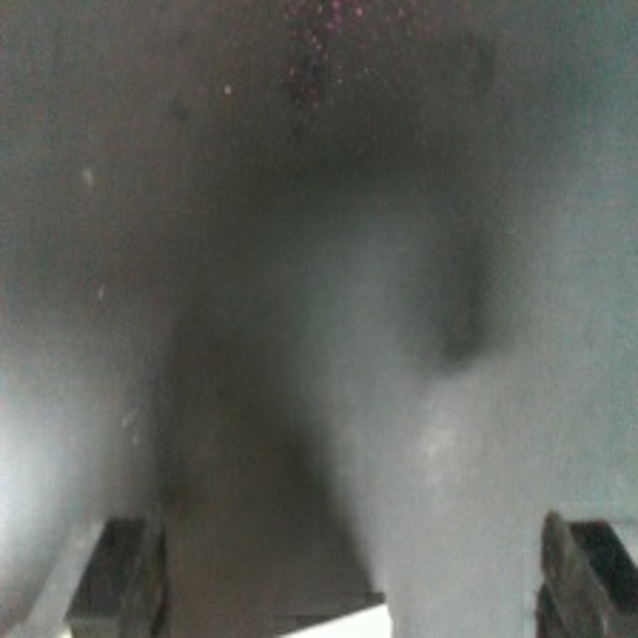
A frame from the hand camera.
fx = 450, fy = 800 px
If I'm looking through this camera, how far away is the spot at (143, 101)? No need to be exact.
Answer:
3 inches
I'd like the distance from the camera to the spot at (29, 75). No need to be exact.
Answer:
3 inches
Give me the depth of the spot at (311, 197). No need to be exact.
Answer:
3 inches
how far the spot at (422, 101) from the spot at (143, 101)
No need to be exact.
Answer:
2 inches
